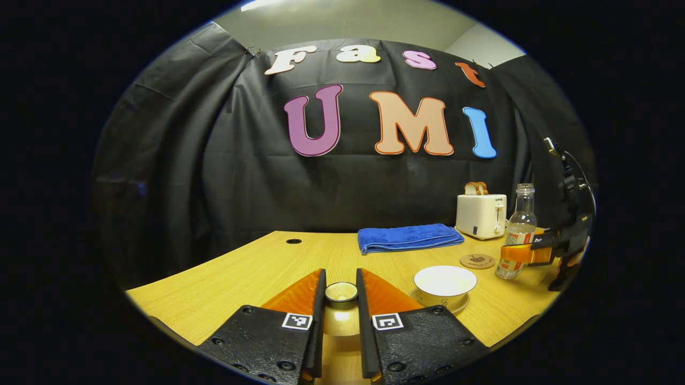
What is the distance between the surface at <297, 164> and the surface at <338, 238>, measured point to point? 14.4 inches
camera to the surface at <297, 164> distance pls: 26.1 inches
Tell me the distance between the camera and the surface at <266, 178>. 25.6 inches
